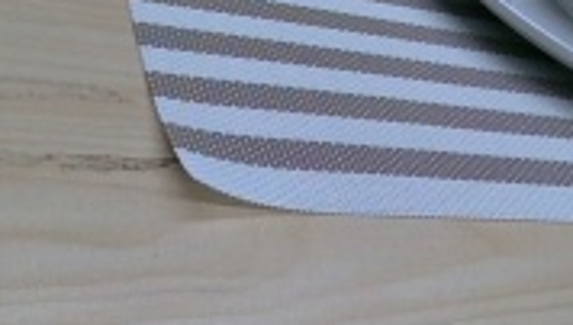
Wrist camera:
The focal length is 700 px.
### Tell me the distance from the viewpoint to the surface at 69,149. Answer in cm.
The surface at 69,149 sits about 15.6 centimetres away.

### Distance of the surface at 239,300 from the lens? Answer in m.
Roughly 0.142 metres from the viewpoint.

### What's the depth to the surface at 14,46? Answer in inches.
Roughly 6.9 inches from the viewpoint.

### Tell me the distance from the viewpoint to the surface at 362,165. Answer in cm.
About 19.0 centimetres.

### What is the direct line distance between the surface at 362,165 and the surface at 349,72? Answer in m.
0.044 metres

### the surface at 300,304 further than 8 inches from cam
No

